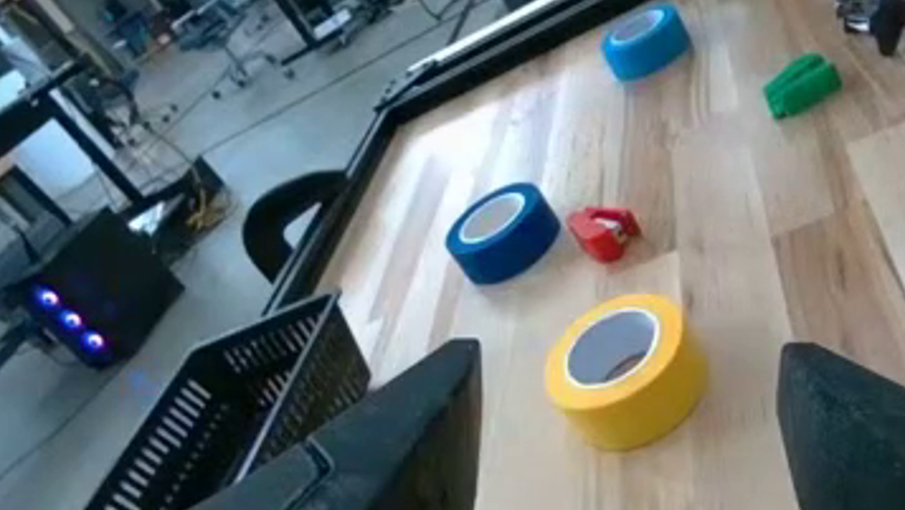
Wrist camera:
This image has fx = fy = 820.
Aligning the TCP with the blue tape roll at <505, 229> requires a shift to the left.
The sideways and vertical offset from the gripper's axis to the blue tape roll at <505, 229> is 4.7 cm to the left and 8.6 cm down.
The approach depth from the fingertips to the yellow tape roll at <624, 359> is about 19.1 cm.
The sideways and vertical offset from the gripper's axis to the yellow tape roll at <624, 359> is 1.0 cm to the right and 9.3 cm down.
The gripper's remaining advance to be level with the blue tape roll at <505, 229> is 32.8 cm.
